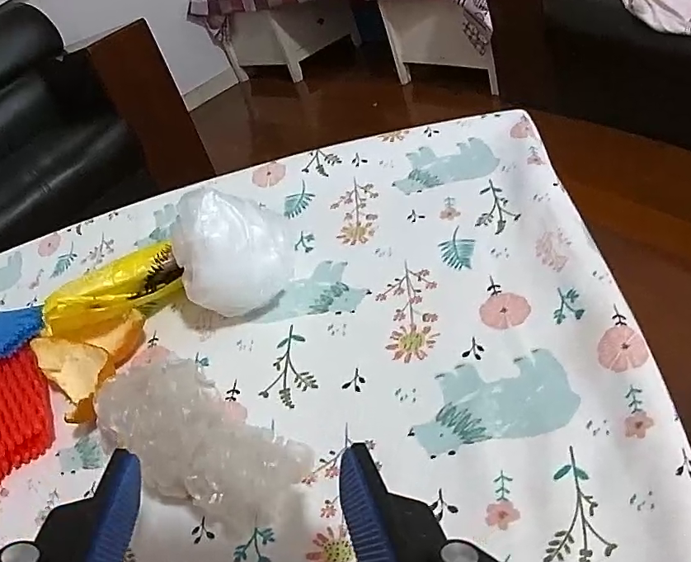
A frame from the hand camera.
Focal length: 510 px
From where this photo was taken, how far away is point (375, 370)?
A. 350 mm
B. 205 mm
B.
Point (554, 398): more than 100 mm from the lens or not?
A. Yes
B. No
A.
How far off is point (454, 101) from point (193, 527)?
A. 3371 mm
B. 1563 mm
B.
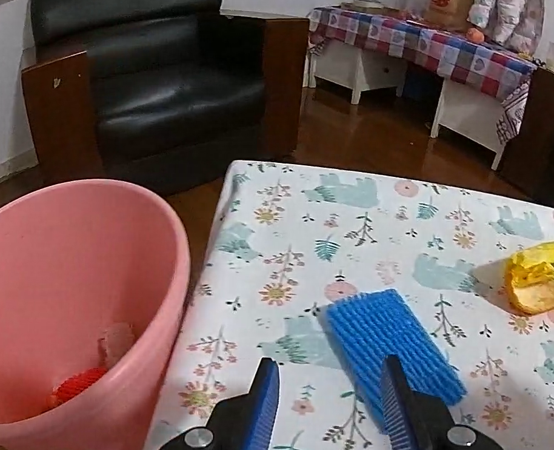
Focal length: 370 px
From where this photo was taken, how far away is point (218, 124)?
A. 1734 mm
B. 748 mm
C. 1139 mm
D. 2640 mm
C.
Point (163, 327): more than 140 mm from the lens or not?
A. Yes
B. No
A.
How far off is point (280, 277) from point (218, 124)?
A. 1365 mm
B. 680 mm
C. 964 mm
D. 1932 mm
C.
